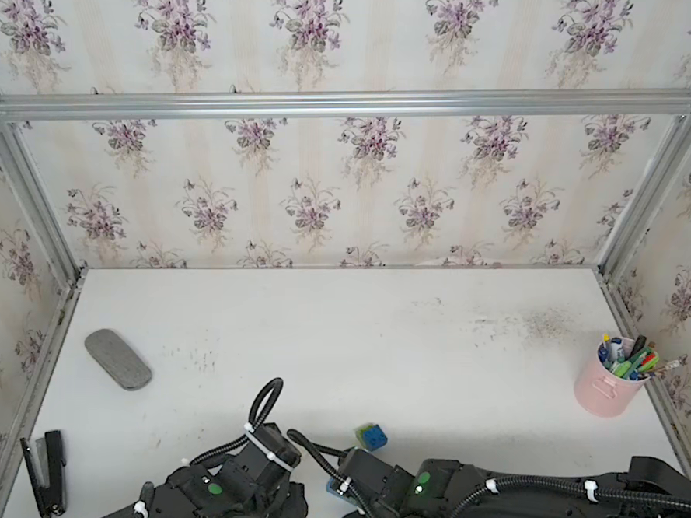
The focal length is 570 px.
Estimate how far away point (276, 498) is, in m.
0.66
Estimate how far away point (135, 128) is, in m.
1.01
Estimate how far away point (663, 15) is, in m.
0.89
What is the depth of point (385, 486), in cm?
66.1
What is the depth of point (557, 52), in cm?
93.3
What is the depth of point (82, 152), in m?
1.04
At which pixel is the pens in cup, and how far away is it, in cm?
(619, 355), 96.3 cm
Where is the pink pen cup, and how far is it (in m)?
(600, 390), 0.945 m
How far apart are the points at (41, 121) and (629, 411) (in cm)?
114.9
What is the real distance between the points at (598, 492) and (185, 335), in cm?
81.1
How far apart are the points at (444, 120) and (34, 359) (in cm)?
90.3
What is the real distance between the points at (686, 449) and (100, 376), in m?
1.06
